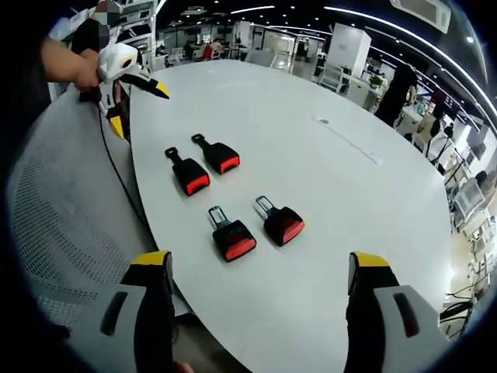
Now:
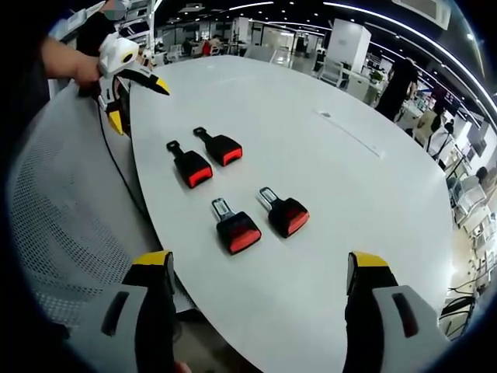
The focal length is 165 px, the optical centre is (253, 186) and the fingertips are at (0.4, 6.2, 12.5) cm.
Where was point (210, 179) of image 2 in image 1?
[208, 187]
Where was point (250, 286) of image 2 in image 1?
[246, 293]
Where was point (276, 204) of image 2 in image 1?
[271, 213]
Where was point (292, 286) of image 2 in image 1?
[287, 293]
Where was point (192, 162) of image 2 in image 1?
[190, 170]
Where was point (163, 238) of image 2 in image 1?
[161, 244]
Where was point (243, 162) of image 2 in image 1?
[240, 170]
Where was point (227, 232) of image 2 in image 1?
[223, 240]
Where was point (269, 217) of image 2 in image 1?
[265, 226]
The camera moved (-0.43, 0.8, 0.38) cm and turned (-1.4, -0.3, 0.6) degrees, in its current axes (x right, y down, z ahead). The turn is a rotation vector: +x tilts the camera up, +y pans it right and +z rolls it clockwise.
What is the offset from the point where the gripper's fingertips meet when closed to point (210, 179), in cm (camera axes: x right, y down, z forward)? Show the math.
Same point in image 1: (208, 187)
Lens distortion: small
Without the rotation = (208, 187) rotated by (1.4, 0.3, -0.6) degrees = (209, 183)
Disparity in y = 183 - 179 = 4 px, too small to triangulate
Estimated depth: about 29.7 cm
Right of the camera: about -7.9 cm
Down from the camera: about -1.2 cm
From the fingertips = (right, down, depth) - fingertips = (-7.9, -1.2, 29.7) - (0.4, 6.2, 12.5) = (-8.3, -7.4, 17.2) cm
Would closing now pinch that exact spot? no
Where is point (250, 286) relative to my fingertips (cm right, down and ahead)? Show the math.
Same point in image 1: (246, 293)
Lens distortion: too large to triangulate
Estimated depth: about 18.9 cm
Right of the camera: about -0.4 cm
Down from the camera: about 13.2 cm
From the fingertips = (right, down, depth) - fingertips = (-0.4, 13.2, 18.9) - (0.4, 6.2, 12.5) = (-0.8, 7.0, 6.4) cm
Would closing now pinch that exact spot? no
